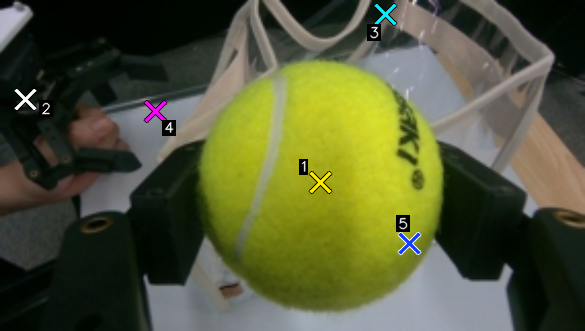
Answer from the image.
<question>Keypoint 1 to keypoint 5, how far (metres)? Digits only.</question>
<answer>0.025</answer>
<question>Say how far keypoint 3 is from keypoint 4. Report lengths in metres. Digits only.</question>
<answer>0.302</answer>
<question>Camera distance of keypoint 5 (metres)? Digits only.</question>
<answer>0.068</answer>
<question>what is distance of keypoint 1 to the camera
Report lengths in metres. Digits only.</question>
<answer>0.064</answer>
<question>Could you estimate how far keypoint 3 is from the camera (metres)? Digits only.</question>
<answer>0.308</answer>
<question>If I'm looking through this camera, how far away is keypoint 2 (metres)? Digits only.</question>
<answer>0.238</answer>
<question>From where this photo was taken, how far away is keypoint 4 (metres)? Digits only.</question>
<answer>0.394</answer>
